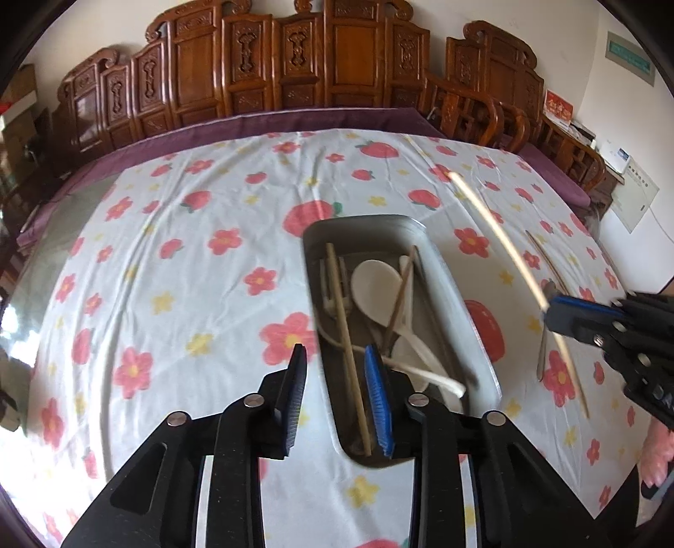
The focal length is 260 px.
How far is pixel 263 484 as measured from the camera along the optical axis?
0.498 feet

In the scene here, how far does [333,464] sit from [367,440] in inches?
1.29

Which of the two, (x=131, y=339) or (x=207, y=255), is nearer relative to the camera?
(x=131, y=339)

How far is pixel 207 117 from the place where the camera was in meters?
0.876

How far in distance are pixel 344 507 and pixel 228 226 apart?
0.328 metres

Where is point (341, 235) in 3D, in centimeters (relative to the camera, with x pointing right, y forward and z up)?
(0.5, 25.0, 5.0)

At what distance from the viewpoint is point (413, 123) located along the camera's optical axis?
33.38 inches

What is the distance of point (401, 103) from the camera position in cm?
95.2

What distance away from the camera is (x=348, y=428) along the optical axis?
182 millimetres

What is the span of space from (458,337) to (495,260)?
0.162 m

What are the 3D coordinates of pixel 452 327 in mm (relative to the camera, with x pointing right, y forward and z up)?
(102, 210, -35)

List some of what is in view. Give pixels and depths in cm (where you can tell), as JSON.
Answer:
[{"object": "light wooden chopstick", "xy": [512, 250]}, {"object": "metal tray", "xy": [434, 281], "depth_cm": 23.5}, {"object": "metal spoon", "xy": [544, 350], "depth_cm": 22.3}]

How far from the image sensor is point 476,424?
0.068 metres

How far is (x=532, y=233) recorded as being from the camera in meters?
0.342

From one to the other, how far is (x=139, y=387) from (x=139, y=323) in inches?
2.88

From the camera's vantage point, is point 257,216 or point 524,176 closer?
point 257,216

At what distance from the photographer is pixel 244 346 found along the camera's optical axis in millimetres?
219

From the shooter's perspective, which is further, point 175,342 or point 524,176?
point 524,176
